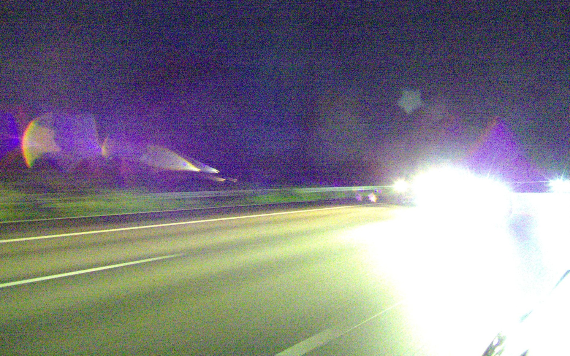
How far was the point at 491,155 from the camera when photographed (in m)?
68.1

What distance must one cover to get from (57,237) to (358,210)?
35.0ft

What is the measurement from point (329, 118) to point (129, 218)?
23277 millimetres

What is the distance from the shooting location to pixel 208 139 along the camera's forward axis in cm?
1857

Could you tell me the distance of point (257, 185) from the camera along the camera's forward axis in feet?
70.1

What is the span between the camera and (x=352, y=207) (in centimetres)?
1459

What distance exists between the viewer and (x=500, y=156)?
68.8 m

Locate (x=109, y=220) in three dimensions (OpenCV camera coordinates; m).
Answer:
(-5.98, 1.53, 10.28)

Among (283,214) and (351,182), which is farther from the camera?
(351,182)

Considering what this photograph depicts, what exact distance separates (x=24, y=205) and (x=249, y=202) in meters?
9.79

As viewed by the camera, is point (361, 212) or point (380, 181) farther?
point (380, 181)

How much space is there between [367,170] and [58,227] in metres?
28.4

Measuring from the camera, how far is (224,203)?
52.7ft

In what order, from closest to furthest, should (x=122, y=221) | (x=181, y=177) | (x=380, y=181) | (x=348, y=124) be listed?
1. (x=122, y=221)
2. (x=181, y=177)
3. (x=380, y=181)
4. (x=348, y=124)

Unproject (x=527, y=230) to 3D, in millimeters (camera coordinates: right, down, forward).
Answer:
(7053, 1526, 8436)

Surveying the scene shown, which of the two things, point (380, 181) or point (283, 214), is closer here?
point (283, 214)

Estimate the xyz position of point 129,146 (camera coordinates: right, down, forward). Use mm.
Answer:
(-10017, -1808, 19428)

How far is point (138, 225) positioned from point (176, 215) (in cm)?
216

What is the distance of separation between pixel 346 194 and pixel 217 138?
1068 cm

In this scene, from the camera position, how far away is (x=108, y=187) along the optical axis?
14293 mm

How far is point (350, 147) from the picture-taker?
93.2ft

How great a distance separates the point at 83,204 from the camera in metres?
11.7

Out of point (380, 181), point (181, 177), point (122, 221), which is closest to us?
point (122, 221)
